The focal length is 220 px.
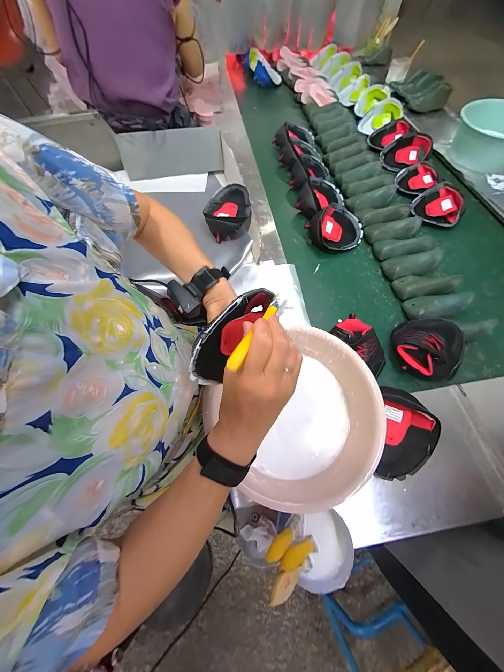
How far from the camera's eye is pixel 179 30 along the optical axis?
0.751 meters

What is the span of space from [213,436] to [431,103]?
181.2cm

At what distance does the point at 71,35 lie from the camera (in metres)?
0.688

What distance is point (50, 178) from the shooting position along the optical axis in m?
0.196

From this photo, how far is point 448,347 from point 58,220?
740mm

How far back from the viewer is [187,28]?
0.757 m

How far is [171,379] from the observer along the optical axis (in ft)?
0.964

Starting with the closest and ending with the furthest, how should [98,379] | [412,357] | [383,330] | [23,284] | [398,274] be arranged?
[23,284] → [98,379] → [412,357] → [383,330] → [398,274]

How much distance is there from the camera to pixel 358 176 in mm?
886

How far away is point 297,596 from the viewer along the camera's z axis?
908 mm

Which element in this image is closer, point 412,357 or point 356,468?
point 356,468

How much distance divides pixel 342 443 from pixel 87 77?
4.373 ft

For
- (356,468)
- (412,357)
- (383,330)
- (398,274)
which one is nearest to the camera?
(356,468)

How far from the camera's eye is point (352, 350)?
0.431m

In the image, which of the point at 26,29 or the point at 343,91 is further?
the point at 26,29

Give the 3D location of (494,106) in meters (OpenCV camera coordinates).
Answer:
(0.995, -0.940, 0.915)

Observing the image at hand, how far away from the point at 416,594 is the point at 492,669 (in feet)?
0.482

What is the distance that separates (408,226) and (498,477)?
70.3cm

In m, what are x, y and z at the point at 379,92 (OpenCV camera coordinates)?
(0.641, -1.224, 1.123)

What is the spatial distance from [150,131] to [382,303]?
0.981 meters

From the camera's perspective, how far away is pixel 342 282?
2.304ft

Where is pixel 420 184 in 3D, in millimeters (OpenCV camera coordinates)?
(662, -591, 873)

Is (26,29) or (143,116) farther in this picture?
(26,29)
